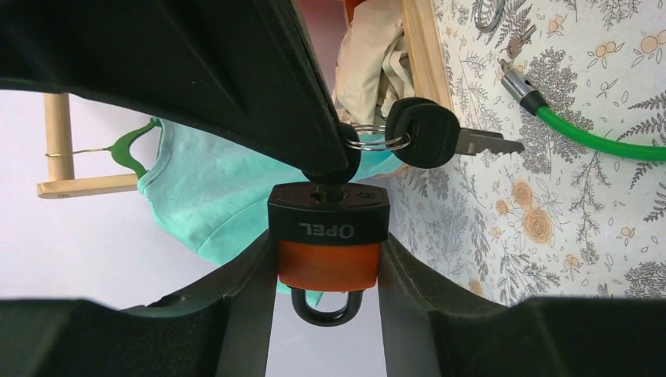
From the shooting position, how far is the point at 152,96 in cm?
9.6

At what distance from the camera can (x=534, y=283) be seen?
0.399 metres

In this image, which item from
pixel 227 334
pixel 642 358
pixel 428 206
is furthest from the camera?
pixel 428 206

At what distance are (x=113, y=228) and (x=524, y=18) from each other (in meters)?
0.725

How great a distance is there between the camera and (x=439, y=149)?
11.6 cm

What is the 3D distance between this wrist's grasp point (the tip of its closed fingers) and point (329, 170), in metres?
0.043

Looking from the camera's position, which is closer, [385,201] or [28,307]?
[28,307]

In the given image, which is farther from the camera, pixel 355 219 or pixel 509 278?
pixel 509 278

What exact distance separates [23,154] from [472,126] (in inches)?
30.66

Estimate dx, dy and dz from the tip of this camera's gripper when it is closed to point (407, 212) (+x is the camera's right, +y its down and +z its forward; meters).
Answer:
(0.149, 0.022, 0.534)

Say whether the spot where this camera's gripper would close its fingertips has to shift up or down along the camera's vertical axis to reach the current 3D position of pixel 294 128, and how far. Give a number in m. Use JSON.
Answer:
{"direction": "up", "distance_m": 0.038}

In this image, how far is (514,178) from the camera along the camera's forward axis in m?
0.411

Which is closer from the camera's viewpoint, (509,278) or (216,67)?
(216,67)

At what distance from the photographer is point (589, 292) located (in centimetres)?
33.6

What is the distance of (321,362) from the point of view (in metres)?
0.691

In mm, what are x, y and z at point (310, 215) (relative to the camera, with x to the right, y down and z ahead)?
(-9, 8, 120)

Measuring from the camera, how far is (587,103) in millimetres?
316

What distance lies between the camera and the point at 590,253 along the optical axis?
330mm

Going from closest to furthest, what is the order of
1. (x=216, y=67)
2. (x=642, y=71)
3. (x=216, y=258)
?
(x=216, y=67)
(x=642, y=71)
(x=216, y=258)

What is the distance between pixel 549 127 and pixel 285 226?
0.349 m

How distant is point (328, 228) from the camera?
12.1cm

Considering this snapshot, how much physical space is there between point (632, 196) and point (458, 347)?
33.7 centimetres

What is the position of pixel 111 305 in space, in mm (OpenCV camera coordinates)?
(-408, 207, 613)

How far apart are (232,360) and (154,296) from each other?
659 millimetres

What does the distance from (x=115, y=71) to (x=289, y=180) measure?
12.08 inches

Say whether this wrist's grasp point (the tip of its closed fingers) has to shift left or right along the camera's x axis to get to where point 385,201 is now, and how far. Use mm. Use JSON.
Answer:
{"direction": "right", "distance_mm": 21}

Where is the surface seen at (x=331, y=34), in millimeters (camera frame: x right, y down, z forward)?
(-8, -349, 748)
